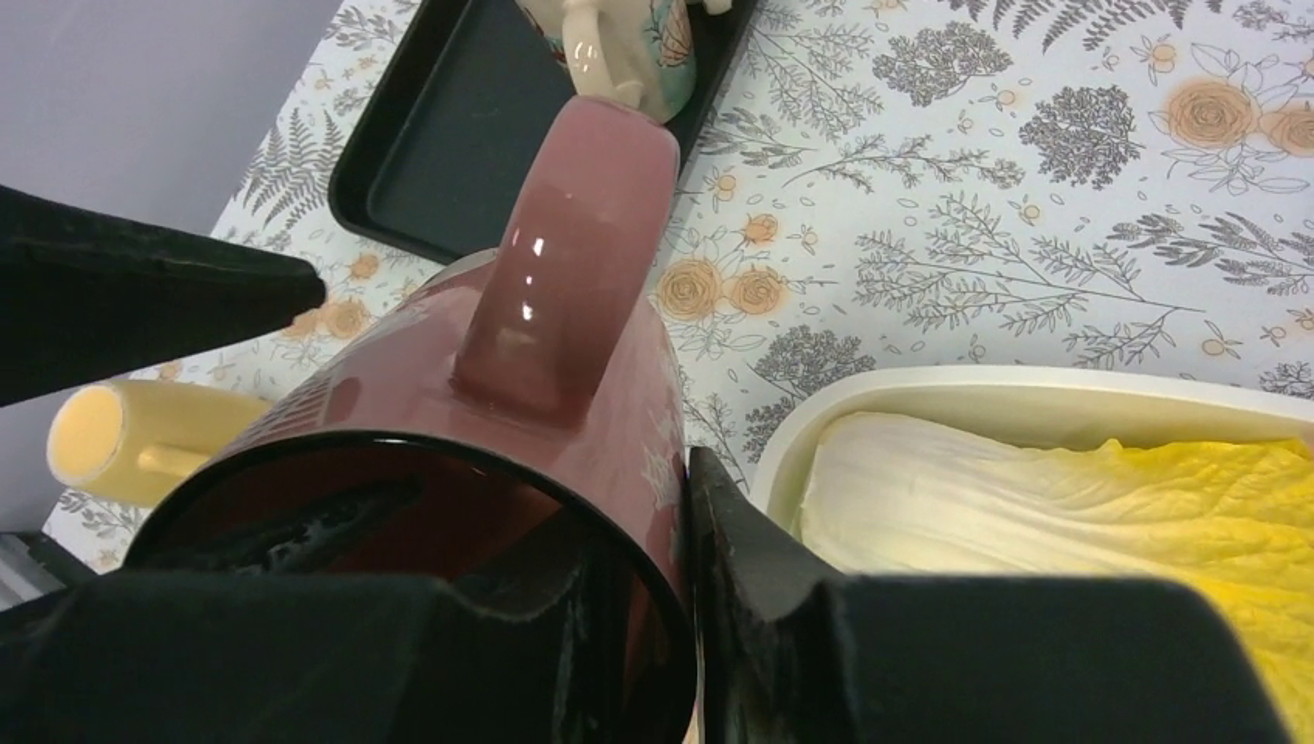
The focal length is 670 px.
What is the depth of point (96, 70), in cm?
46.1
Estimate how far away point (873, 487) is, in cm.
25.3
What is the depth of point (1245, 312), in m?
0.321
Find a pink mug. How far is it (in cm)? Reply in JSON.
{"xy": [499, 396], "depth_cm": 8.9}
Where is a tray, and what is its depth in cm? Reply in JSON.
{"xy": [440, 151], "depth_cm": 47.1}
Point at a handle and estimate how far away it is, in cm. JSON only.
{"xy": [586, 225], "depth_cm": 8.2}
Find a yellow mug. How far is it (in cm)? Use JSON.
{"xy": [138, 430], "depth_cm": 35.5}
